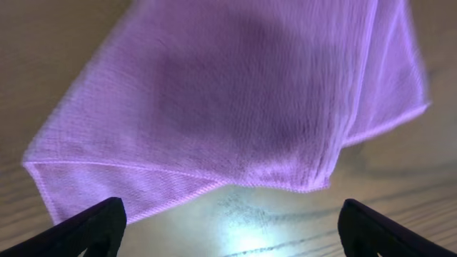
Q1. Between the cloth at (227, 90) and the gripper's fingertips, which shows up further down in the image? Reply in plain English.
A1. In the image, the gripper's fingertips appear further down.

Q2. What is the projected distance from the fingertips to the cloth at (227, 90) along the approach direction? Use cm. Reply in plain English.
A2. Along the tool axis, the cloth at (227, 90) sits beyond the tool tip by 9 centimeters.

